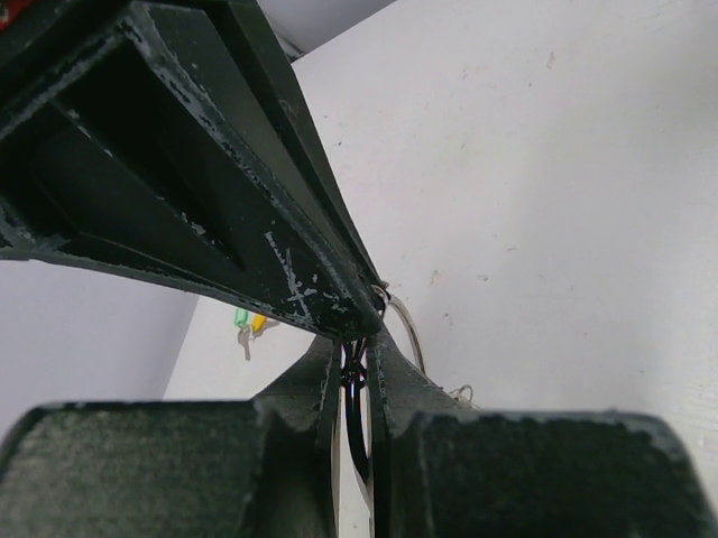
**Question:** Need depth of pixel (699, 464) from the camera.
**Answer:** approximately 21.5 centimetres

**Question:** Tell me the distance between the camera and pixel (484, 91).
**Answer:** approximately 41.4 centimetres

**Question:** Tell me the distance between the camera and pixel (397, 404).
**Answer:** approximately 7.7 centimetres

**Question:** depth of pixel (273, 45)
**Answer:** approximately 11.0 centimetres

**Question:** Is pixel (302, 242) nearer than 20 centimetres to the camera or not? Return a boolean.
**Answer:** true

**Question:** What's the depth of pixel (286, 315) in this frame?
**Answer:** approximately 10.8 centimetres

**Question:** If I drew a straight line from pixel (302, 242) to pixel (484, 91), how long would it be?
**Answer:** approximately 38.3 centimetres

